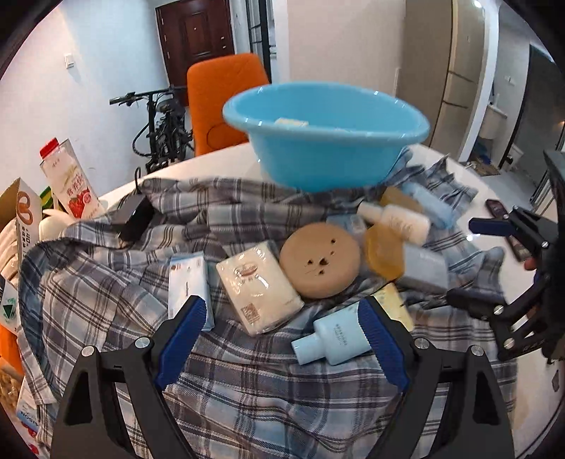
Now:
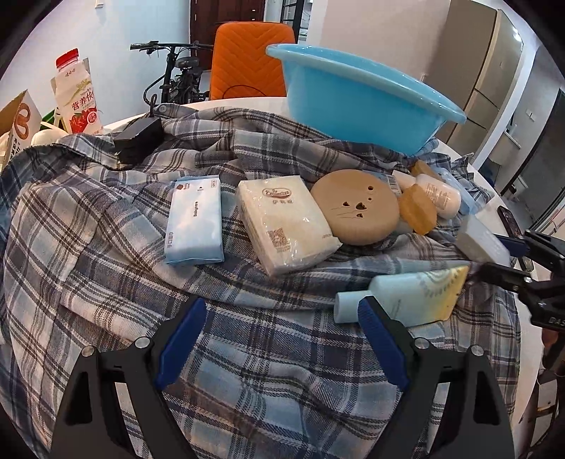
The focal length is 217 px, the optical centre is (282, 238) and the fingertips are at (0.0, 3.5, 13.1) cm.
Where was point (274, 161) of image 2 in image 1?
[245, 231]
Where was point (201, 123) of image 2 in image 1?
[181, 197]
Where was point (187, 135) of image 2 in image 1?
[171, 211]
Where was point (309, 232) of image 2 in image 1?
[274, 302]
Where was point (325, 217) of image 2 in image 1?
[289, 281]
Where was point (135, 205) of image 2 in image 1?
[141, 286]
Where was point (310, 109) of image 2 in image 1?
[273, 165]
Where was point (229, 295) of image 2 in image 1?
[217, 354]
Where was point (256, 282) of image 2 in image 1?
[237, 344]
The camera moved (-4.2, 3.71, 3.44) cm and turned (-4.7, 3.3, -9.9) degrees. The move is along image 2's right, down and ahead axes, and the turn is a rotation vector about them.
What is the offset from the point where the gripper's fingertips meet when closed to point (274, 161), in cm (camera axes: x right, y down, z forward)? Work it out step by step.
Match in image 1: (245, 231)
Lens distortion: too large to triangulate
Estimated depth ≈ 19.2 cm
Right of the camera ≈ -0.7 cm
Down from the camera ≈ -7.2 cm
From the fingertips = (right, down, depth) − fingertips = (-0.7, -7.2, 19.2) − (0.0, 3.5, 13.1) = (-0.7, -10.7, 6.1) cm
Between the fingers? no
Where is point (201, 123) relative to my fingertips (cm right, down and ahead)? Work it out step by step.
Match in image 1: (181, 197)
Lens distortion: too large to triangulate
Estimated depth ≈ 21.9 cm
Right of the camera ≈ -9.6 cm
Down from the camera ≈ -13.7 cm
From the fingertips = (right, down, depth) − fingertips = (-9.6, -13.7, 21.9) − (0.0, 3.5, 13.1) = (-9.6, -17.2, 8.8) cm
Between the fingers? no
